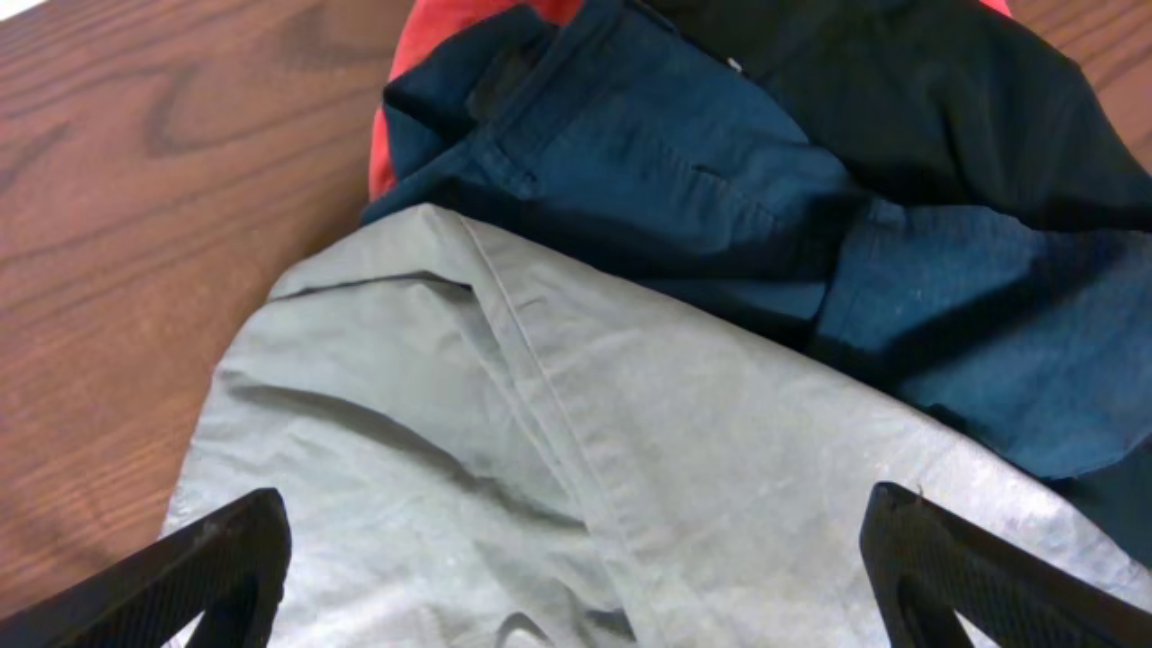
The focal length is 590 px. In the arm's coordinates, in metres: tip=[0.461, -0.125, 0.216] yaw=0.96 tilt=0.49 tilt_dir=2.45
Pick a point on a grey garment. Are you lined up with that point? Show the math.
Grey garment: pixel (573, 470)
Spot straight below the gripper: (557, 435)
Error right in the image: about 0.006 m
Error up in the image: about -0.014 m
Image right, in the arm's axes = (cos(yaw), sin(yaw)) = (cos(0.96), sin(0.96)) = (0.574, 0.819)
Image up, in the arm's axes = (-sin(yaw), cos(yaw)) = (-0.819, 0.574)
Move = error right * image right + error up * image up = 0.006 * (0.574, 0.819) + (-0.014) * (-0.819, 0.574) = (0.015, -0.003) m
New position = tip + move = (0.461, -0.125) + (0.015, -0.003) = (0.476, -0.128) m
Length of the move = sqrt(0.015^2 + (-0.003)^2) = 0.015 m
Lined up (within 0.02 m)? 0.015 < 0.02, so yes
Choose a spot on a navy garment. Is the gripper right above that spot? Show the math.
Navy garment: pixel (578, 134)
Spot straight below the gripper: (557, 435)
Error right in the image: about 0.009 m
Error up in the image: about 0.131 m
Image right, in the arm's axes = (cos(yaw), sin(yaw)) = (cos(0.96), sin(0.96)) = (0.574, 0.819)
Image up, in the arm's axes = (-sin(yaw), cos(yaw)) = (-0.819, 0.574)
Move = error right * image right + error up * image up = 0.009 * (0.574, 0.819) + 0.131 * (-0.819, 0.574) = (-0.102, 0.083) m
New position = tip + move = (0.461, -0.125) + (-0.102, 0.083) = (0.359, -0.042) m
Length of the move = sqrt((-0.102)^2 + 0.083^2) = 0.132 m
Lined up (within 0.02 m)? 0.132 >= 0.02, so no
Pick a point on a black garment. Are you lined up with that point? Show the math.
Black garment: pixel (954, 110)
Spot straight below the gripper: (557, 435)
Error right in the image: about 0.218 m
Error up in the image: about 0.166 m
Image right, in the arm's axes = (cos(yaw), sin(yaw)) = (cos(0.96), sin(0.96)) = (0.574, 0.819)
Image up, in the arm's axes = (-sin(yaw), cos(yaw)) = (-0.819, 0.574)
Move = error right * image right + error up * image up = 0.218 * (0.574, 0.819) + 0.166 * (-0.819, 0.574) = (-0.011, 0.274) m
New position = tip + move = (0.461, -0.125) + (-0.011, 0.274) = (0.450, 0.149) m
Length of the move = sqrt((-0.011)^2 + 0.274^2) = 0.274 m
Lined up (within 0.02 m)? 0.274 >= 0.02, so no
